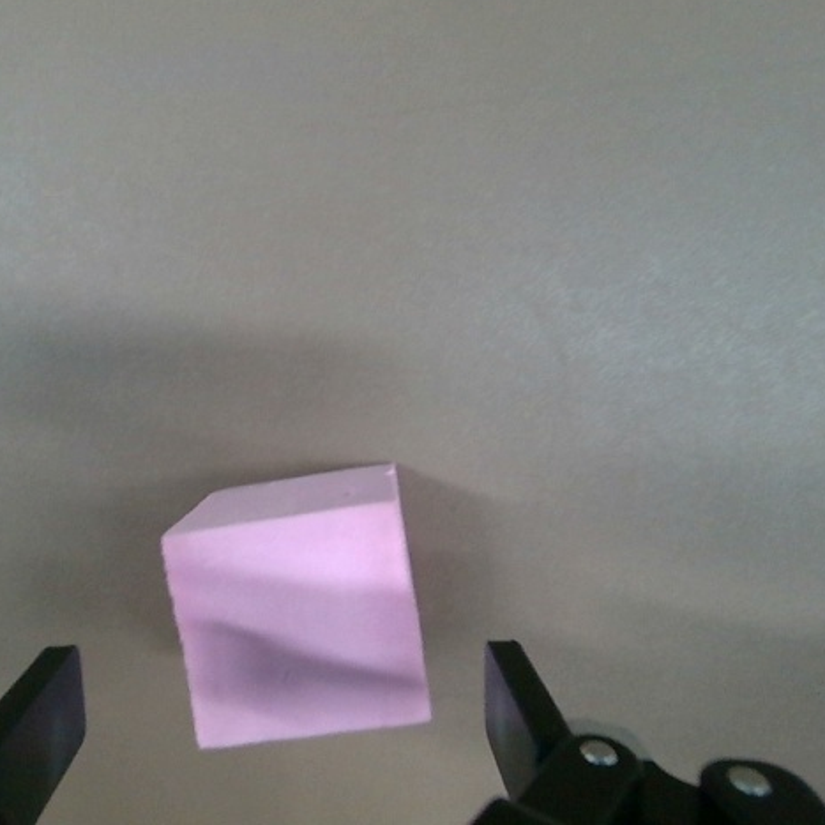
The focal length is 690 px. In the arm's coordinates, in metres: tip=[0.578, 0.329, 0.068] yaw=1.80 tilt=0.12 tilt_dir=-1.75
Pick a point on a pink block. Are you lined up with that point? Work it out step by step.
Pink block: at (285, 569)
Where the gripper would land: (293, 632)
Gap right in the image ~ -0.001 m
Gap up in the image ~ 0.016 m
Image right, in the arm's axes = (cos(yaw), sin(yaw)) = (cos(1.80), sin(1.80)) = (-0.227, 0.974)
Image up, in the arm's axes = (-sin(yaw), cos(yaw)) = (-0.974, -0.227)
Move = gap right * image right + gap up * image up = -0.001 * (-0.227, 0.974) + 0.016 * (-0.974, -0.227) = (-0.015, -0.005) m
New position = tip + move = (0.578, 0.329) + (-0.015, -0.005) = (0.563, 0.324) m
Length of the move = sqrt((-0.015)**2 + (-0.005)**2) = 0.016 m
Lined up (within 0.02 m)? 0.016 < 0.02, so yes
